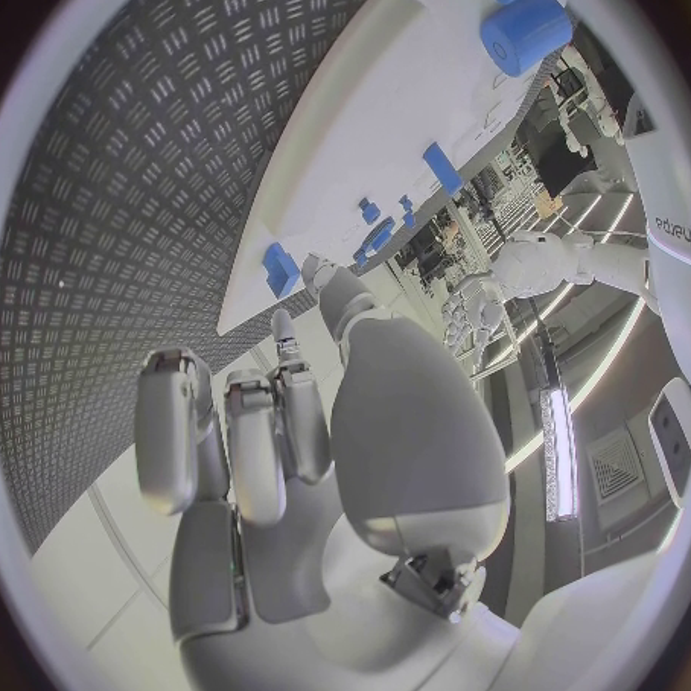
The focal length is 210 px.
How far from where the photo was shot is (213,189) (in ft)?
0.232

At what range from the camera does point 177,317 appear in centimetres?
11.4

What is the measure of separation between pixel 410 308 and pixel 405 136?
4.946 ft

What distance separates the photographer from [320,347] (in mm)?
1270

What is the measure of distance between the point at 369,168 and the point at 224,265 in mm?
107

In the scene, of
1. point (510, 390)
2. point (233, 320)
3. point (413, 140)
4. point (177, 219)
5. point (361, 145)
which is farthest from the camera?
point (510, 390)

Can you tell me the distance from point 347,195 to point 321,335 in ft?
3.797

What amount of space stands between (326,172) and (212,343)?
0.182m

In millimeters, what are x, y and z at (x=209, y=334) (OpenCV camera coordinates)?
(-132, -9, 174)

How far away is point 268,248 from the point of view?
131 millimetres

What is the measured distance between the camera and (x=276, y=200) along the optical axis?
9.1 cm

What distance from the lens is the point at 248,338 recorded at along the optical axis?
0.951 ft

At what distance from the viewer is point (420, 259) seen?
1.814 m

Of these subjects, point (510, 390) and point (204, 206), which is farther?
point (510, 390)

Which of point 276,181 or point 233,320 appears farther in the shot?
point 233,320

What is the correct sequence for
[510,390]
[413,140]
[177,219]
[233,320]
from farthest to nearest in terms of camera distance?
[510,390] → [233,320] → [413,140] → [177,219]

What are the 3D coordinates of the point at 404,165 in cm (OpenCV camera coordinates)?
(4.8, -11.8, 14.0)

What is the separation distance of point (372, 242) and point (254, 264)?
0.208 metres

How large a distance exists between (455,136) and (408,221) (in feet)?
0.568

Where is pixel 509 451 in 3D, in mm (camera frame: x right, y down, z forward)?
(1992, 1026, 1916)

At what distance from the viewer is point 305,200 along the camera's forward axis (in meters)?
0.100

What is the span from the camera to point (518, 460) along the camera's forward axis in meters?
1.181
